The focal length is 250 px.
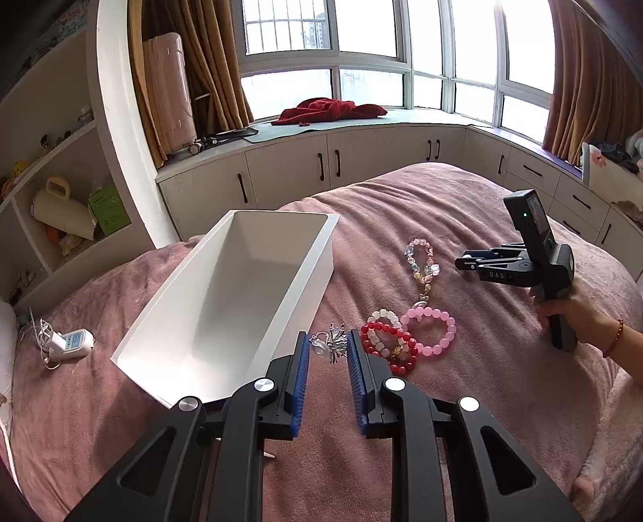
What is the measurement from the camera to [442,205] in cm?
47.2

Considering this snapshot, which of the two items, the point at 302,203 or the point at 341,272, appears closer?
the point at 341,272

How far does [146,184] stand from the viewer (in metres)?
0.59

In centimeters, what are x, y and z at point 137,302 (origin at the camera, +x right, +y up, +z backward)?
(-35.0, -4.8, -36.4)

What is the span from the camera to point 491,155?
115.1cm

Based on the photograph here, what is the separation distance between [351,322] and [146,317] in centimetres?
25.7

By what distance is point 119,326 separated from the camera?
32.5 cm

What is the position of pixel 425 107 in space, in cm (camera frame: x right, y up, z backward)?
(92.3, 154.8, -171.7)

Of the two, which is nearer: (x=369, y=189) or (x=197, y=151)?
(x=369, y=189)

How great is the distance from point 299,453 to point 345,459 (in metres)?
0.05

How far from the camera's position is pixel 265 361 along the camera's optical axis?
18.5cm

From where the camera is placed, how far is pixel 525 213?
0.20 meters

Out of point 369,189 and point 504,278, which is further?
point 369,189

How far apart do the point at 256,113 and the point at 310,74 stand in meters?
0.46

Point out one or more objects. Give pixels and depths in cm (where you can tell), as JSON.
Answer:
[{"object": "white bead bracelet", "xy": [386, 317]}, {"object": "pink bead bracelet", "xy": [432, 333]}, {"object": "red bead bracelet", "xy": [388, 347]}, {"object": "red cloth", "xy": [330, 111], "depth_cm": 104.9}, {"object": "silver brooch", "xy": [330, 344], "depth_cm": 12.6}, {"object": "multicolour bead charm strap", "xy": [420, 261], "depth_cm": 37.5}]

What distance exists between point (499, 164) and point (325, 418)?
1.65 metres

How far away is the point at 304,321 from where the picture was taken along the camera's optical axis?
28.5cm

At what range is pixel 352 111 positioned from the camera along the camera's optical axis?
1088 millimetres
